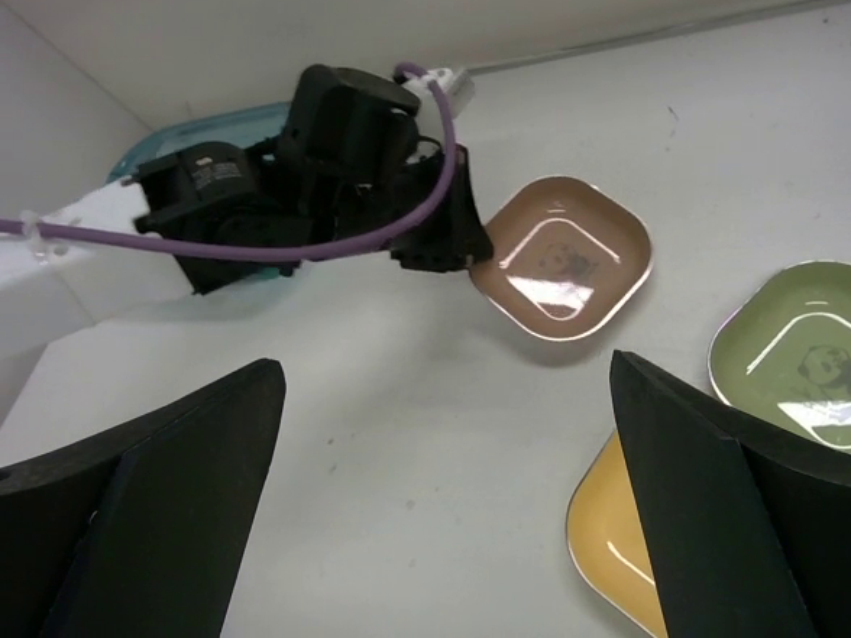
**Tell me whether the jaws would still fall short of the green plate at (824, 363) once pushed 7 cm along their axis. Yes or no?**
Yes.

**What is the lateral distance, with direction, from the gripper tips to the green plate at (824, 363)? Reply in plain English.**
26.6 cm right.

